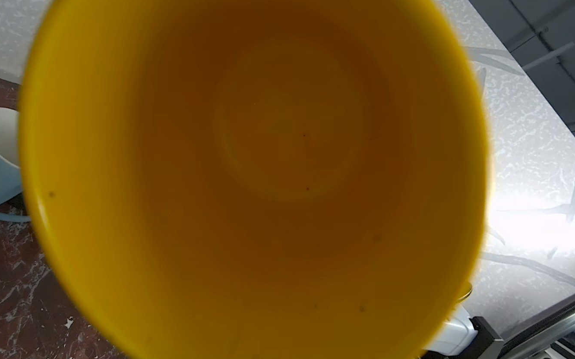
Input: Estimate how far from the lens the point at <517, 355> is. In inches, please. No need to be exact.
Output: 30 inches
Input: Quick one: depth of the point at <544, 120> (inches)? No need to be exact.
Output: 30 inches
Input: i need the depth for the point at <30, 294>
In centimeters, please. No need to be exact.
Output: 34 centimeters
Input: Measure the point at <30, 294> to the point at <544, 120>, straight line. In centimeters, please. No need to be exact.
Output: 108 centimeters
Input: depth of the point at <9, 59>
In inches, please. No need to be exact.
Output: 19 inches
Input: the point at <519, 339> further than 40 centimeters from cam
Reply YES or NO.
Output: YES
